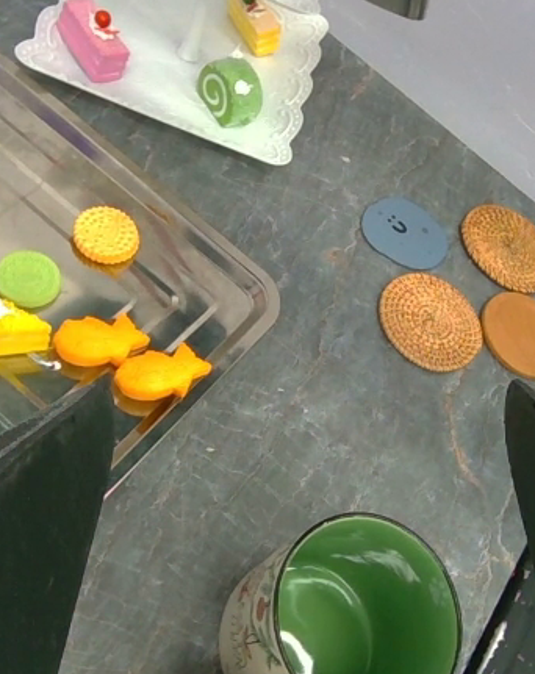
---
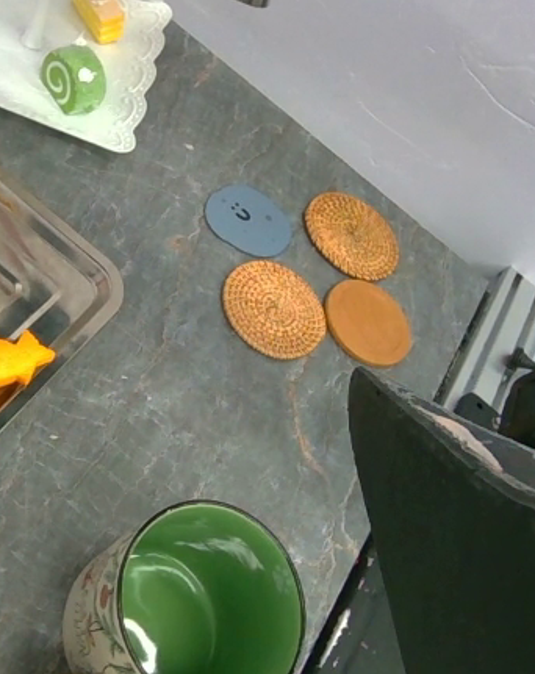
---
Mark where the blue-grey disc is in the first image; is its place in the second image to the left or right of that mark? left
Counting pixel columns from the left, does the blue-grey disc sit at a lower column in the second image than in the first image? yes
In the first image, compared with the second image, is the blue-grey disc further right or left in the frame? right
